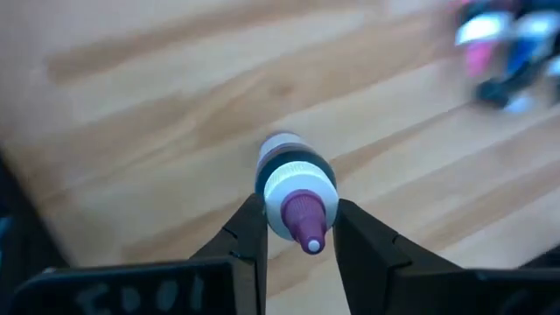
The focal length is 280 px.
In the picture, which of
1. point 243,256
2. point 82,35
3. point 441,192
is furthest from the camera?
point 441,192

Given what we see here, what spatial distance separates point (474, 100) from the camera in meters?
0.25

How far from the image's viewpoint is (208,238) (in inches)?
8.52

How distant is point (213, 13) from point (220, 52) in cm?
2.5

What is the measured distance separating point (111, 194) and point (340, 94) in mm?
182

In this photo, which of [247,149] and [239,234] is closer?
[239,234]

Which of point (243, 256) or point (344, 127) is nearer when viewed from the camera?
point (243, 256)

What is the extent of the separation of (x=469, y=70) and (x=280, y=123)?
17.2cm

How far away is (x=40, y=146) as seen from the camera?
181mm

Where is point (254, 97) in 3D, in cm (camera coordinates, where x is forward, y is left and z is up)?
(20.6, 2.1, 4.6)

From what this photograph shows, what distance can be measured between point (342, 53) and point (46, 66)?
0.20 metres

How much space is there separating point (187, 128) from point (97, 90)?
0.06m

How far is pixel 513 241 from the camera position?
288 millimetres

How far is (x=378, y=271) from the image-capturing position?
6.7 centimetres

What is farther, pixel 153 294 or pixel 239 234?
pixel 239 234

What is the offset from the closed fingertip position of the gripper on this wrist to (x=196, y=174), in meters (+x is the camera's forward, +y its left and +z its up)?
(0.097, 0.073, 0.009)

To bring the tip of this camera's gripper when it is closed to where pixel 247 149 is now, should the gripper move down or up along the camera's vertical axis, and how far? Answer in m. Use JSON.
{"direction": "up", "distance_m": 0.027}

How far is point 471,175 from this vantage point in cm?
26.2

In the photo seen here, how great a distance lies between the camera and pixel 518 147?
26.8 cm

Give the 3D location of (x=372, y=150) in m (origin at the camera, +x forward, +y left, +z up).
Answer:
(0.234, -0.074, 0.008)

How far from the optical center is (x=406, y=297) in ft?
0.18

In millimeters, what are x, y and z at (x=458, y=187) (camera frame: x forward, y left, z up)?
(261, -163, -25)

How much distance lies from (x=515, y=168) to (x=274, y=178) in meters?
0.29

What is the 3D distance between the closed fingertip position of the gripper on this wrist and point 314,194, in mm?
17

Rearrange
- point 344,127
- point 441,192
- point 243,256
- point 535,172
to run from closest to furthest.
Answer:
point 243,256 → point 344,127 → point 441,192 → point 535,172

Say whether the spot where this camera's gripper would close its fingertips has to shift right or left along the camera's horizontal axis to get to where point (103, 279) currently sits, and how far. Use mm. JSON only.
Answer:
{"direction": "left", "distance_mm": 32}

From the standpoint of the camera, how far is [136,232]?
0.669ft
